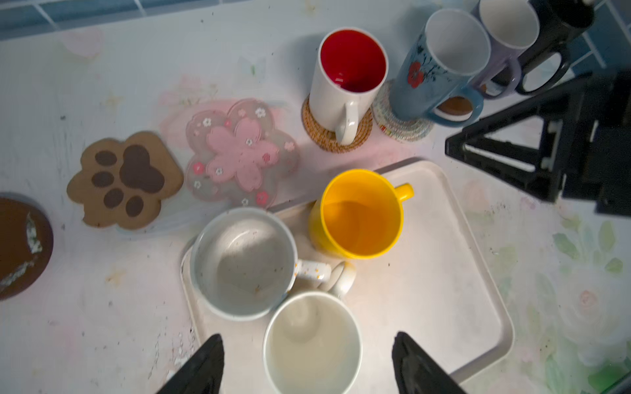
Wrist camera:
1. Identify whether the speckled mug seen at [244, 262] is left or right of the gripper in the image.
left
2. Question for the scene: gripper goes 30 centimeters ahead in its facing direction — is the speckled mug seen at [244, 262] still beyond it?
no
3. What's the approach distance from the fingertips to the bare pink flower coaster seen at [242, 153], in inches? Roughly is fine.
9
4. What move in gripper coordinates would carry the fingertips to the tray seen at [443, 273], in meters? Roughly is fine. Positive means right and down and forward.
+0.19, +0.13, +0.18
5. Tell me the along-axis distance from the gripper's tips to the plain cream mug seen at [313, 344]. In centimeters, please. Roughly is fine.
10
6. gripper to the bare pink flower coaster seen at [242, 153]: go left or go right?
left
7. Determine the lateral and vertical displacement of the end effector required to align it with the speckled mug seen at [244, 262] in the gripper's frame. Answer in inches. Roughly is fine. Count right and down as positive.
-3, +4
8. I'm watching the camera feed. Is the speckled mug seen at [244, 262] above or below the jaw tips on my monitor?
above
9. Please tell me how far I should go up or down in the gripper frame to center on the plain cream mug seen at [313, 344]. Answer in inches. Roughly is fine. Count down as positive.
+6
